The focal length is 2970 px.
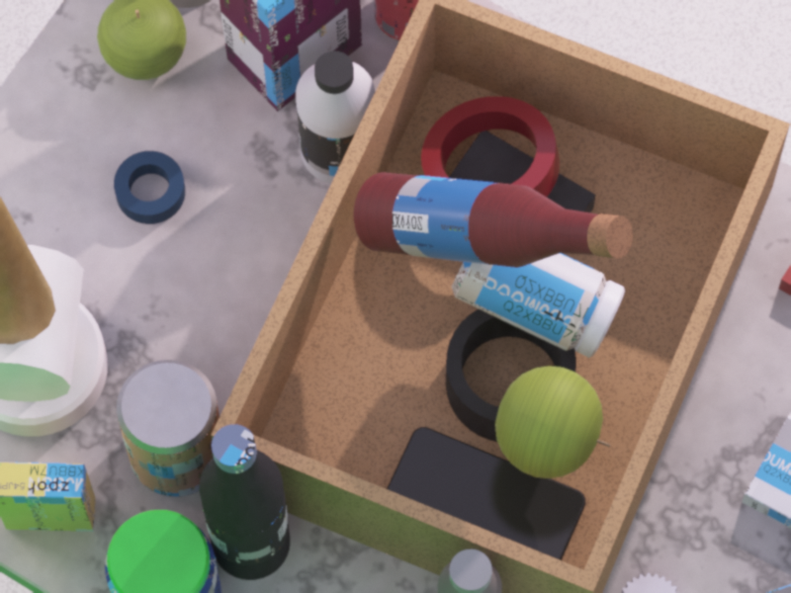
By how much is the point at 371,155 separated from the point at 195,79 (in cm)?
20.0

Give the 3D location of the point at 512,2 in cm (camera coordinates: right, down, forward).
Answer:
(13.0, -32.6, 329.6)

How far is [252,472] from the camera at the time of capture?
81.55 inches

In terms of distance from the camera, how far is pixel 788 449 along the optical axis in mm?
2260

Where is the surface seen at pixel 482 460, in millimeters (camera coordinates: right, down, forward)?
(66, 125, 2270)

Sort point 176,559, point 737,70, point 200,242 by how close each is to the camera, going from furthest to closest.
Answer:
point 737,70 → point 200,242 → point 176,559

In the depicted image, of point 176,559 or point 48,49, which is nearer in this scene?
point 176,559

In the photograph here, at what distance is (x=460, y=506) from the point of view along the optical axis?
2257 millimetres

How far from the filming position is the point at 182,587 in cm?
214.1

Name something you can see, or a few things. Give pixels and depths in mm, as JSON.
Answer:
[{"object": "jar", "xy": [545, 299], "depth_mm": 2208}]

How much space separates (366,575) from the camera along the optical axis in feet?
7.378

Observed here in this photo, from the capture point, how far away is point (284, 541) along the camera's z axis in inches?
87.15

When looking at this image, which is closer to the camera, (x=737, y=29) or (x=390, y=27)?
(x=390, y=27)

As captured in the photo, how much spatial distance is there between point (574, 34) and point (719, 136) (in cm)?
100.1

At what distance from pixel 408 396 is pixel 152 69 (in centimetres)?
33.5

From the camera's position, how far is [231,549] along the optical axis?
7.142ft

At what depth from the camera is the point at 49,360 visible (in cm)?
217.7

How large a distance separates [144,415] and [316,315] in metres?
0.198
